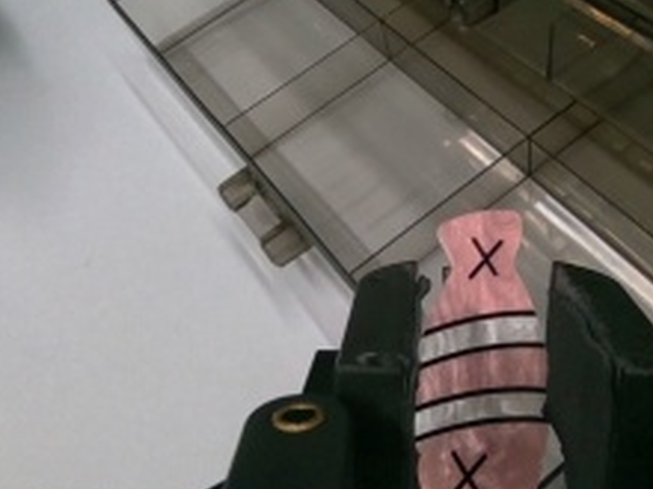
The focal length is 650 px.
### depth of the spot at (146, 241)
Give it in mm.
218 millimetres

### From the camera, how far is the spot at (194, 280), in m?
0.205 metres

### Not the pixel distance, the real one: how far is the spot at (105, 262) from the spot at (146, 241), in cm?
1.4 centimetres

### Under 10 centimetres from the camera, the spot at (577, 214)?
no

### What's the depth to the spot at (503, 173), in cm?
19.2 centimetres

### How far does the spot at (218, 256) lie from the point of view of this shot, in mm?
207 millimetres

